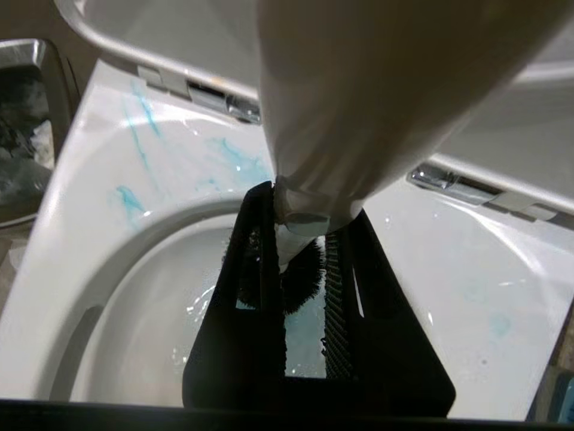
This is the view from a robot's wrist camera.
Question: Please compare the surface at 381,369 and the surface at 24,384 and say which is nearer to the camera.
Answer: The surface at 381,369.

Question: What's the depth to the surface at 223,384? A rough figure will do.
Answer: 3 in.

Question: Tell me the distance from the camera to the surface at 509,254. A rough figure will do.
Answer: 11 in.

